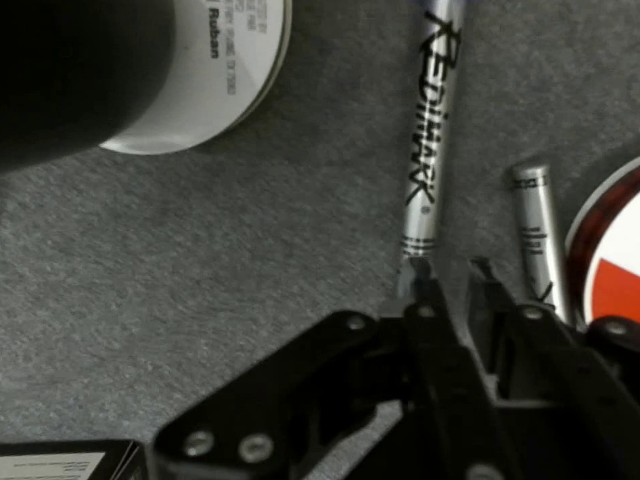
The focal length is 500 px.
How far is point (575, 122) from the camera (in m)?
0.192
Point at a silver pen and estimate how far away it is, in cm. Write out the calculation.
Position in the image: (543, 252)
Edge pixels: (522, 249), (562, 242)
Apparent span = sqrt((562 - 522)**2 + (249 - 242)**2) = 41 px
Physical span ~ 1.5 cm
Distance from the camera = focal length * physical span / apparent span = 500 * 1.5 / 41 = 18.3 cm
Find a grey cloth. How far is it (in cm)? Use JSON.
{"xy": [137, 269], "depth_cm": 20.8}
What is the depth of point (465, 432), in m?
0.078
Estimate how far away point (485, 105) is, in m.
0.190
